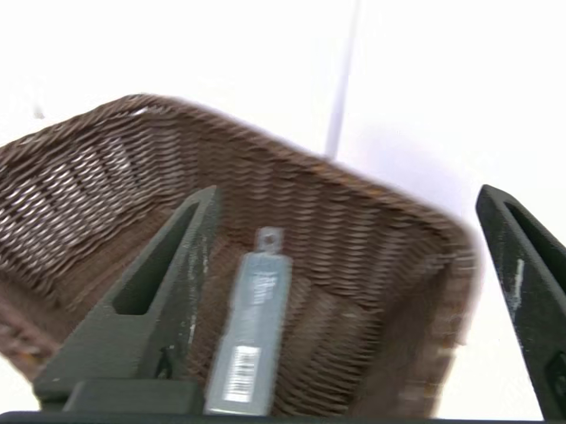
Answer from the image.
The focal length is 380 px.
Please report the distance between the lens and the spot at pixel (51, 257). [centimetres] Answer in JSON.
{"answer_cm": 29.8}

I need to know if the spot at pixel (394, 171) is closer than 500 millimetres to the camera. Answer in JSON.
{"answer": true}

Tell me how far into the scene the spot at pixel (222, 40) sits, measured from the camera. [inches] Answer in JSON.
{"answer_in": 11.2}

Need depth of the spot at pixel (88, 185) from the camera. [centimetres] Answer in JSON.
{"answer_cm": 31.5}

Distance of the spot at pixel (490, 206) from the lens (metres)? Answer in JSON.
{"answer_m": 0.108}

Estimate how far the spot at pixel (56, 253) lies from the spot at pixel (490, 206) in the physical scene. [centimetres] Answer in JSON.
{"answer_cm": 30.3}

